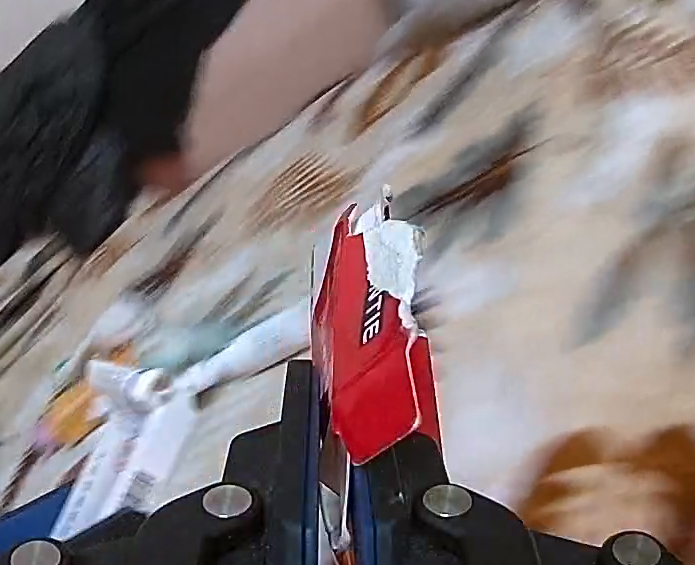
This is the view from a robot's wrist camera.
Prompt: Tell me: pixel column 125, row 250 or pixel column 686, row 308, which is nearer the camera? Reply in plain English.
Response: Between pixel column 125, row 250 and pixel column 686, row 308, the one closer to the camera is pixel column 686, row 308.

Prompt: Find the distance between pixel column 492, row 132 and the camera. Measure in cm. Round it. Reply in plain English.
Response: The range from the camera to pixel column 492, row 132 is 49 centimetres.

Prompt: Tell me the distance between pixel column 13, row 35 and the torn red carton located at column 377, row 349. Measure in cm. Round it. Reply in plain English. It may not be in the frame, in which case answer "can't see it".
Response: Pixel column 13, row 35 and the torn red carton located at column 377, row 349 are 119 centimetres apart.

